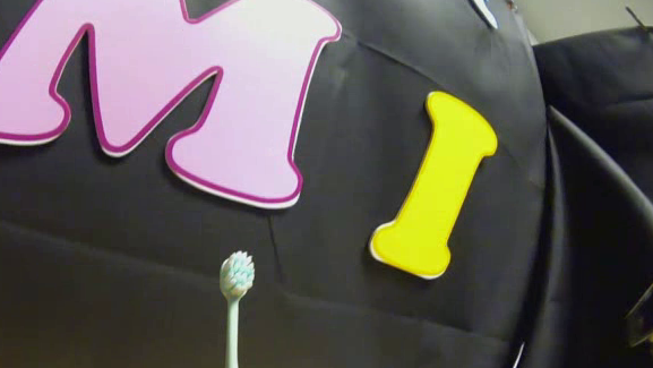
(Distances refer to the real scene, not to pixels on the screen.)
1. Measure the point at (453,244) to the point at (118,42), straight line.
53.7 centimetres
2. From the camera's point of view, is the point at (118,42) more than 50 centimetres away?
nope
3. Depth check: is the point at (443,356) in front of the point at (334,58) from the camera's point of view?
nope
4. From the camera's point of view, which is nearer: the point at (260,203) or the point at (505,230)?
the point at (260,203)
